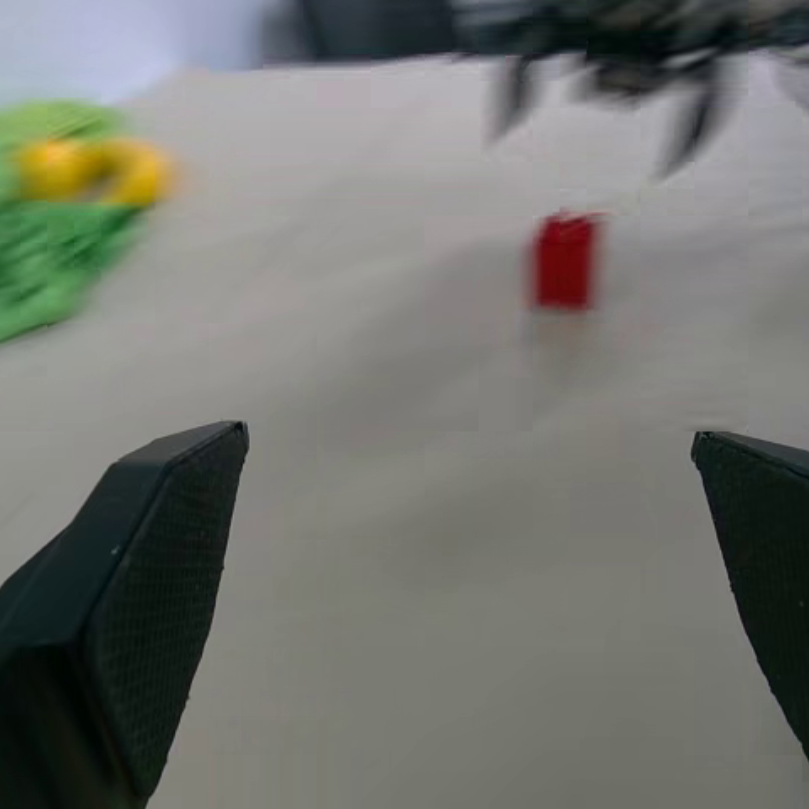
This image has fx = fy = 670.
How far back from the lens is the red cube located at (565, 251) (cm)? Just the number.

33.1

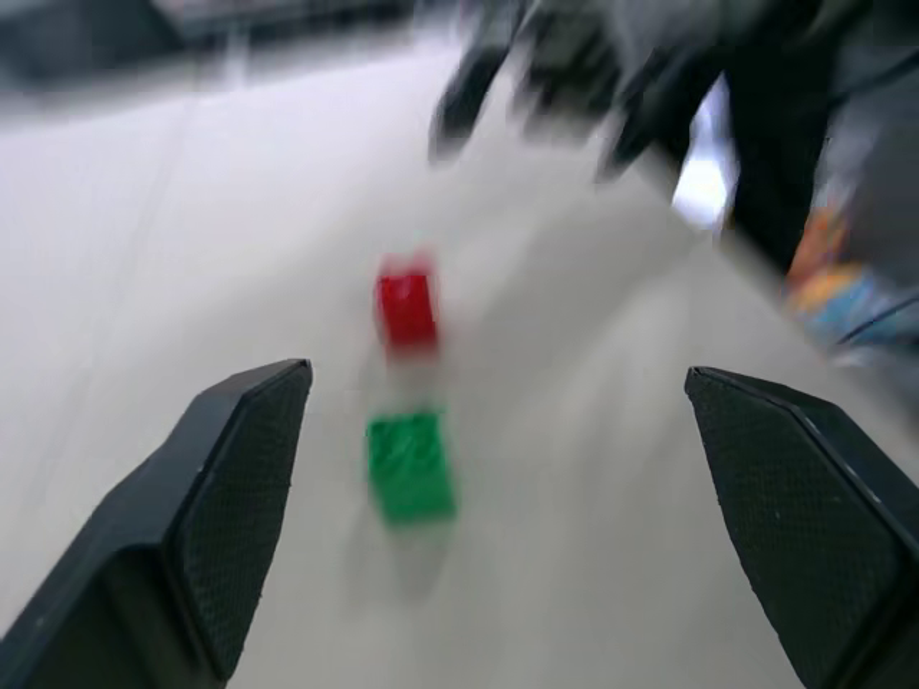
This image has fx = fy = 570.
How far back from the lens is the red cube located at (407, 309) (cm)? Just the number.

31.3

